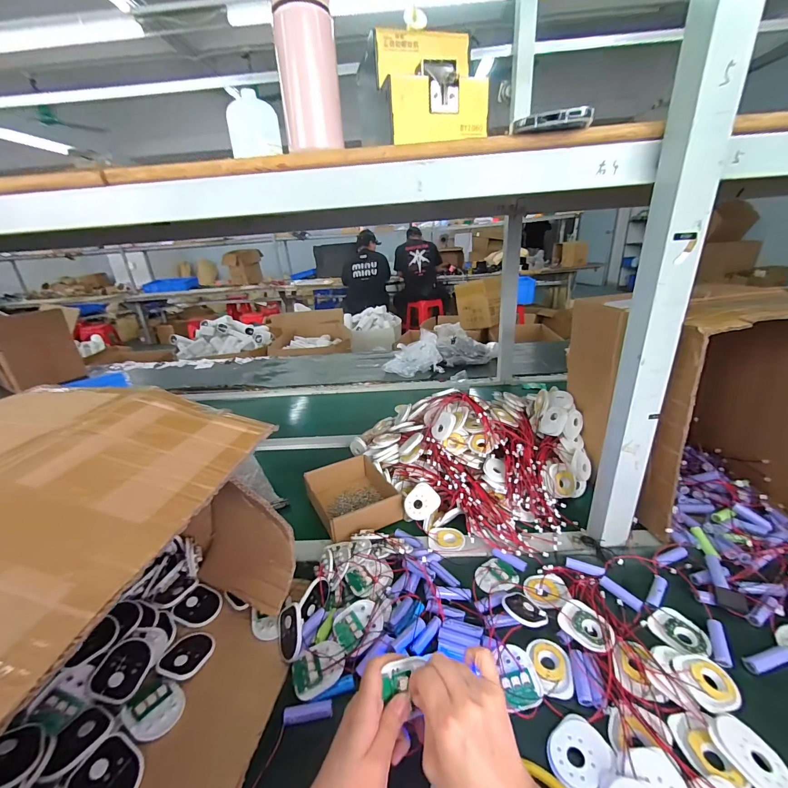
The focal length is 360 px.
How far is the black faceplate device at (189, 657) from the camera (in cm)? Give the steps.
Edges: (208, 633), (166, 678)
True size ≈ 7.2 cm
Size in the image = √((208 − 166)² + (678 − 633)²) = 62 px
Distance = focal length × true size / size in the image = 360 × 7.2 / 62 = 41.8 cm
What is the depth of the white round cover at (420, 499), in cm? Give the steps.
Edges: (407, 516), (434, 489)
True size ≈ 6.4 cm
Size in the image = √((434 − 407)² + (516 − 489)²) = 38 px
Distance = focal length × true size / size in the image = 360 × 6.4 / 38 = 60.6 cm
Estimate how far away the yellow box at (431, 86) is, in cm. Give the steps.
Edges: (430, 31), (430, 143)
True size ≈ 13.9 cm
Size in the image = 143 − 31 = 112 px
Distance = focal length × true size / size in the image = 360 × 13.9 / 112 = 44.7 cm
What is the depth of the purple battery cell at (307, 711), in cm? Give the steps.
Edges: (282, 718), (332, 707)
True size ≈ 5.4 cm
Size in the image = √((332 − 282)² + (718 − 707)²) = 51 px
Distance = focal length × true size / size in the image = 360 × 5.4 / 51 = 38.1 cm
